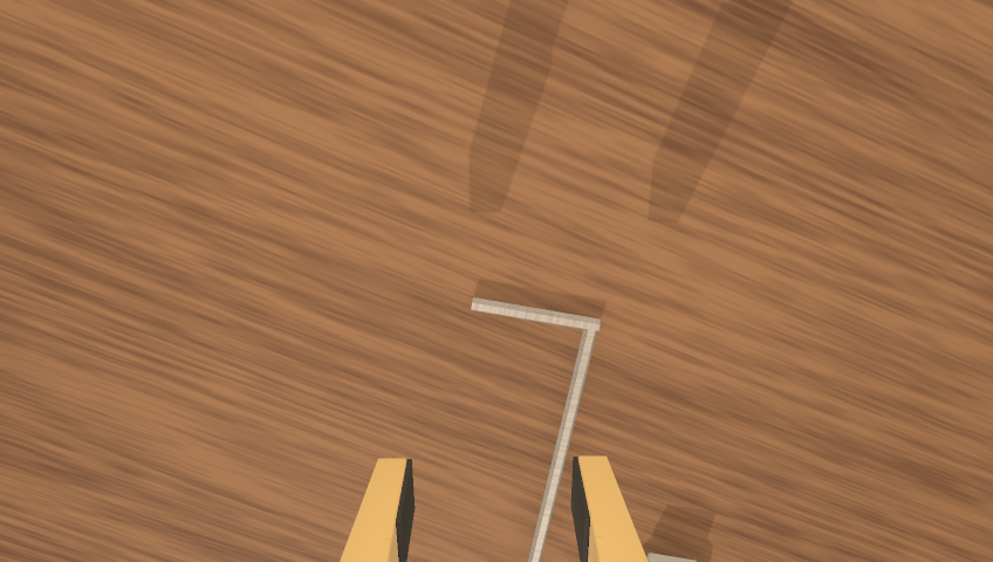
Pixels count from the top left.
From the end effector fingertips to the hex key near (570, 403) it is 31 mm.
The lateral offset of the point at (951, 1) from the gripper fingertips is 83 mm right.
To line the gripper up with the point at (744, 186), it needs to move 50 mm right.
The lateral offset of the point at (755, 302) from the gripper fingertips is 56 mm right.
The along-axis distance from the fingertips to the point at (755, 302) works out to 28 mm.
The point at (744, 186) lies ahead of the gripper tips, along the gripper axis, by 29 mm.
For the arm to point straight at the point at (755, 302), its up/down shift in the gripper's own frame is 24 mm up.
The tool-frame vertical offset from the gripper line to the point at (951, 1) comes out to 83 mm up.
